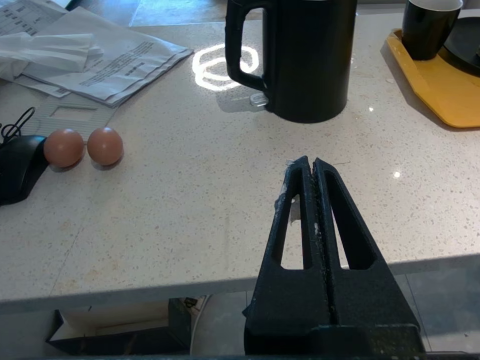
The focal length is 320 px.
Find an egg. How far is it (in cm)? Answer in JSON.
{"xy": [103, 141], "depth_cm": 42.7}
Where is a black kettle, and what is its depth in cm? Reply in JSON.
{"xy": [308, 25], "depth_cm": 39.3}
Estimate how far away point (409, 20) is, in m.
0.563
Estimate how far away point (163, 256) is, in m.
0.359
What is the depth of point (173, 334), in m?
0.943
